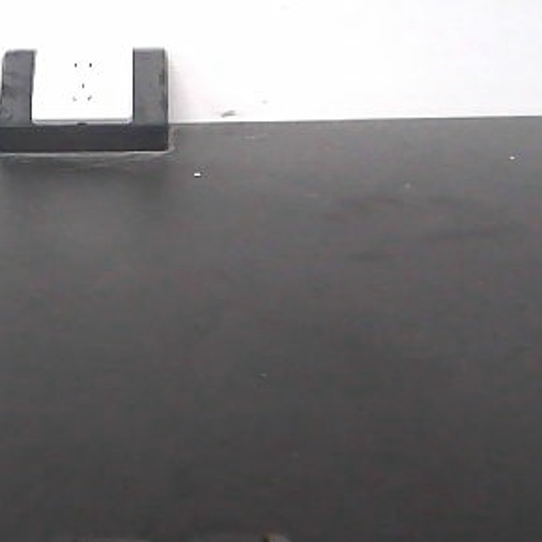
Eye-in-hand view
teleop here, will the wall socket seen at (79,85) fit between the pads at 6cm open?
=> nope
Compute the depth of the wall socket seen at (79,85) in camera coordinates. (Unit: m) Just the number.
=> 0.80
